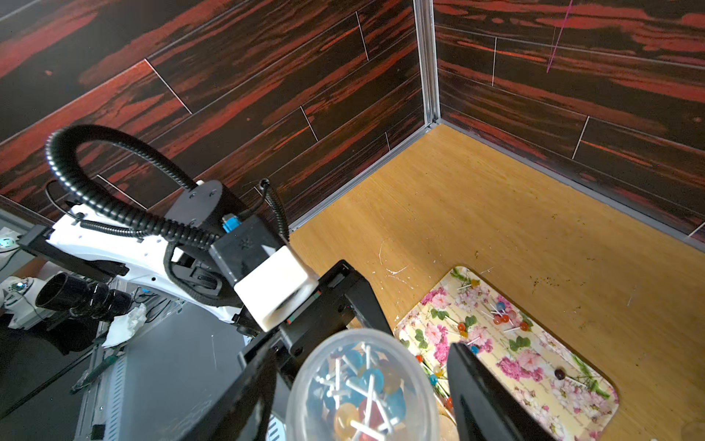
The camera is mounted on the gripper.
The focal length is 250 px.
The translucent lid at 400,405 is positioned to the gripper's right.
